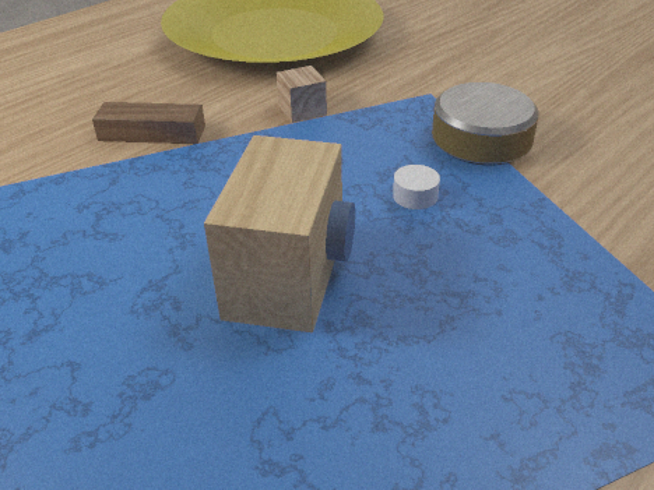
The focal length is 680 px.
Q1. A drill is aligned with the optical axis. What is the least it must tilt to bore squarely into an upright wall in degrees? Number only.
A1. 40

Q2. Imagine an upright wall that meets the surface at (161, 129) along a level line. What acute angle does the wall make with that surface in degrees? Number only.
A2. 0

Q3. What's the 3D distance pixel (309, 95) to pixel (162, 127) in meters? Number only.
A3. 0.127

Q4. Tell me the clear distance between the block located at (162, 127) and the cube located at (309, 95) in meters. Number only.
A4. 0.071

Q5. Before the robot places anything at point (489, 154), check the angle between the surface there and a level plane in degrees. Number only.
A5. 90

